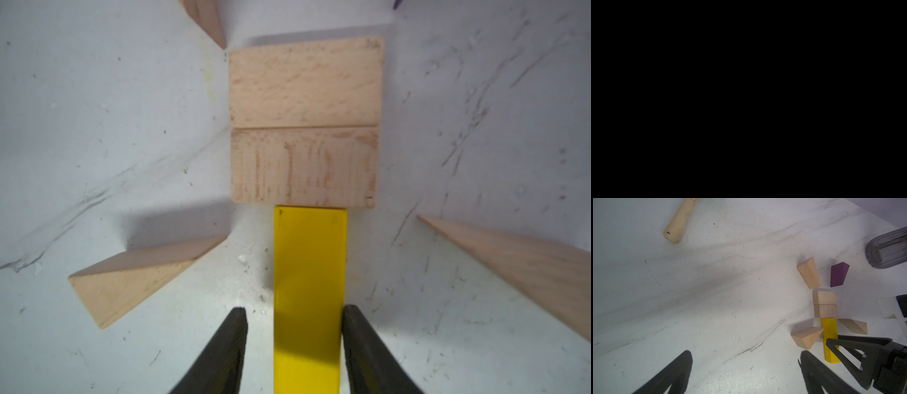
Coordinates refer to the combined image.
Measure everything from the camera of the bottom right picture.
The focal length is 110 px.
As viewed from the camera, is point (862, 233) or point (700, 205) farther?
point (862, 233)

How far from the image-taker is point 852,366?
0.20 meters

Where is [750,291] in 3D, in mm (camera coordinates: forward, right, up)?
(216, 5, 6)

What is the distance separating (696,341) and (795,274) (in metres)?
0.24

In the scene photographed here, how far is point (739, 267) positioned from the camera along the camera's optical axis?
216 millimetres

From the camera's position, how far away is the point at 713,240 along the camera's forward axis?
8.12 inches

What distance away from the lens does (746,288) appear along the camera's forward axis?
214 mm

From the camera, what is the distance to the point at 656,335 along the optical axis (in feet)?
0.52

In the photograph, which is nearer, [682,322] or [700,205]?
[682,322]

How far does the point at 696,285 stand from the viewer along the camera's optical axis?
0.611 feet

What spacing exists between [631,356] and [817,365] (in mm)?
219

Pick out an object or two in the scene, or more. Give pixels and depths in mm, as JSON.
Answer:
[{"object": "pinwheel", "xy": [825, 307], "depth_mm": 256}, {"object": "purple wedge", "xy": [839, 274], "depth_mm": 277}]

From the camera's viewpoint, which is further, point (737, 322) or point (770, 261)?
point (770, 261)

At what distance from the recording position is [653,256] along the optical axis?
0.563 ft

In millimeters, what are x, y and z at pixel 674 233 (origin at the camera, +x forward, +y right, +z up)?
(167, -111, 87)

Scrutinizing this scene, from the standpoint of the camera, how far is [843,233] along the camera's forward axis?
0.35 meters

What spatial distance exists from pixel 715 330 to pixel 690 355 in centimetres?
9.2

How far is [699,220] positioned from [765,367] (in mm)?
284
